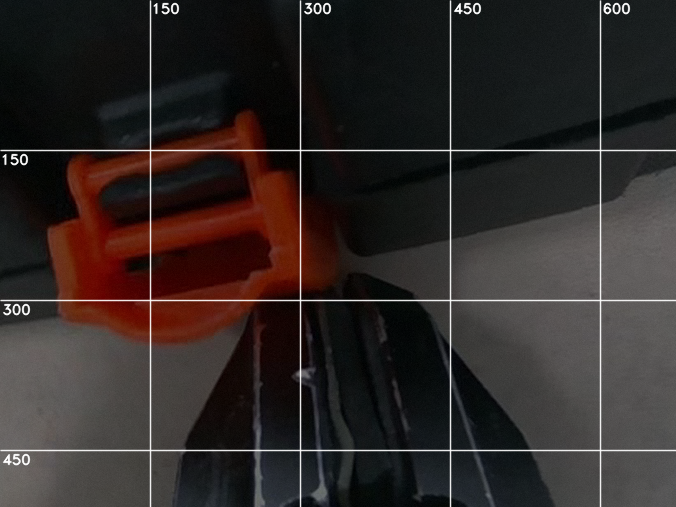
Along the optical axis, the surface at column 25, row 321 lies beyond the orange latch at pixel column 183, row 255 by 4cm.
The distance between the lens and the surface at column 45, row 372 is 11cm.
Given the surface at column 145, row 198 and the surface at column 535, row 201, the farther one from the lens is the surface at column 535, row 201.
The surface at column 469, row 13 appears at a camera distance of 6cm.
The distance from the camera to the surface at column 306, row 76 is 6cm.
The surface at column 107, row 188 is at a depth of 7cm.
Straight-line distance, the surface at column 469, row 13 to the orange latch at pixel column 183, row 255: 4cm.
